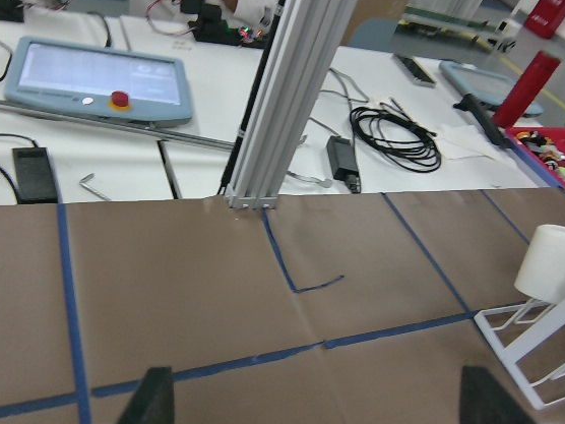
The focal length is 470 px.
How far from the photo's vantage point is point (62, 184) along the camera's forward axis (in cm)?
66.7

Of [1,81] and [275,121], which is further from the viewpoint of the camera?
[1,81]

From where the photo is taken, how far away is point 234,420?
44.1cm

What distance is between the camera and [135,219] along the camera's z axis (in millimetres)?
571

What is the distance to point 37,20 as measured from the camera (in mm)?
954

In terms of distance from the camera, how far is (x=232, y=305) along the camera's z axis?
52.9 centimetres

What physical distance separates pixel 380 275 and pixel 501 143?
755 millimetres

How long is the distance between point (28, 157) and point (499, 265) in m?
0.71

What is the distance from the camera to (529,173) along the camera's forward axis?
45.65 inches

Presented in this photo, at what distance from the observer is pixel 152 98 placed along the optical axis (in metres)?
0.84

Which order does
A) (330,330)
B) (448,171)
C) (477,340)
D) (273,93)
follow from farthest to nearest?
(448,171)
(477,340)
(330,330)
(273,93)

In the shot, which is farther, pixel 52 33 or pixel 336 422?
pixel 52 33

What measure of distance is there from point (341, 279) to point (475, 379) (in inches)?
18.84

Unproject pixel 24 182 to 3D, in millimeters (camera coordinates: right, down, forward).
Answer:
(-336, -38, 615)

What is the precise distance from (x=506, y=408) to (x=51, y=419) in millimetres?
391

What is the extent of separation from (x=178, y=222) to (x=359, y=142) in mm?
550

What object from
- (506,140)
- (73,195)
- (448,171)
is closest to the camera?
(73,195)

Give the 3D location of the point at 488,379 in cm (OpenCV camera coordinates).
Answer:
(5.9, 4.8, 13.4)

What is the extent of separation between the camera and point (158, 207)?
594mm

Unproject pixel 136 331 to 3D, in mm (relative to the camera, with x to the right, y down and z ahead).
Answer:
(-145, 119, 471)

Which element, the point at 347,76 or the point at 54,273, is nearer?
the point at 54,273

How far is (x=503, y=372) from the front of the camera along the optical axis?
0.59 m

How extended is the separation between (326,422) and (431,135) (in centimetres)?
84.0
